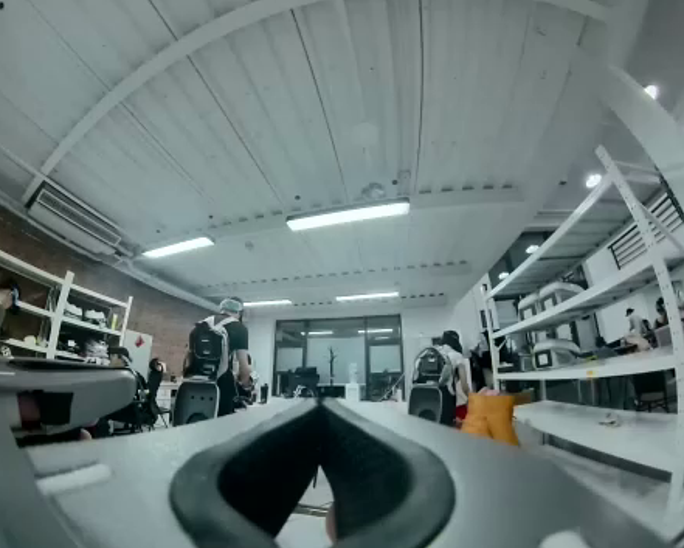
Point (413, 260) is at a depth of 3.98 m.
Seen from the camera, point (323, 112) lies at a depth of 1.60 m.
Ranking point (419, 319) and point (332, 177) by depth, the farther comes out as point (419, 319).
